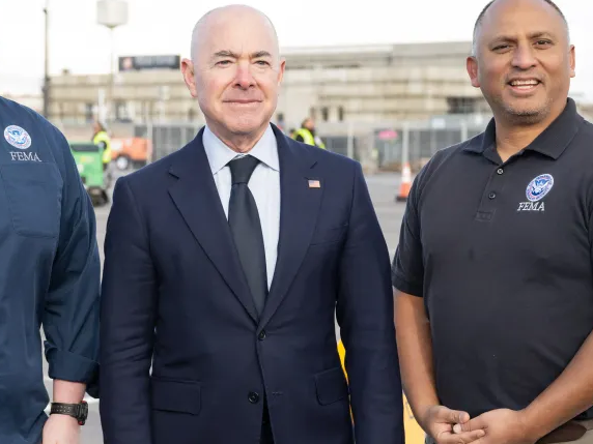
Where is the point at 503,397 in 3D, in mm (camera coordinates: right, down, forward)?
(550, 473, 3194)

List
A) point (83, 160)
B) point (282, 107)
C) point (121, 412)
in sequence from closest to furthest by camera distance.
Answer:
point (121, 412), point (83, 160), point (282, 107)

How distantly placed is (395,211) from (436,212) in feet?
78.4

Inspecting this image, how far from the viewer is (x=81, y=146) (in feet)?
83.8

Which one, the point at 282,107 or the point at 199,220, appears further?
the point at 282,107

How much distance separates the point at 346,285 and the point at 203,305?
1.32 feet

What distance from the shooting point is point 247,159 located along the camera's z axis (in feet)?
10.7

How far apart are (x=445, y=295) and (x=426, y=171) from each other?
0.48 m

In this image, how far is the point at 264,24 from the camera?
126 inches

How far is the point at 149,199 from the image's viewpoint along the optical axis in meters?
3.18

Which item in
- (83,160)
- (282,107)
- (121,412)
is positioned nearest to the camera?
(121,412)

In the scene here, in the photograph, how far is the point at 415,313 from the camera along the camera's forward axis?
3.53 meters

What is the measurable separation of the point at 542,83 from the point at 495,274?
0.54 metres

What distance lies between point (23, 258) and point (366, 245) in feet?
3.13

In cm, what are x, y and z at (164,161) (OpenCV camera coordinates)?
(-38, -17, 330)

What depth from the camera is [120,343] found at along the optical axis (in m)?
3.11

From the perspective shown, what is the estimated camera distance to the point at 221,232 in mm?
3142

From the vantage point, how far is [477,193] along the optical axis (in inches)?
130

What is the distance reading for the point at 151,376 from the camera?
3199 millimetres

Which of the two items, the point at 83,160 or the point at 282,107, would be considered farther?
the point at 282,107

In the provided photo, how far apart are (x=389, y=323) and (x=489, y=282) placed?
0.95 feet

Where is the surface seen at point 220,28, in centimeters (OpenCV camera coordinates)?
(-21, -53, 316)

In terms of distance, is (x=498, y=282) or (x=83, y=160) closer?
(x=498, y=282)
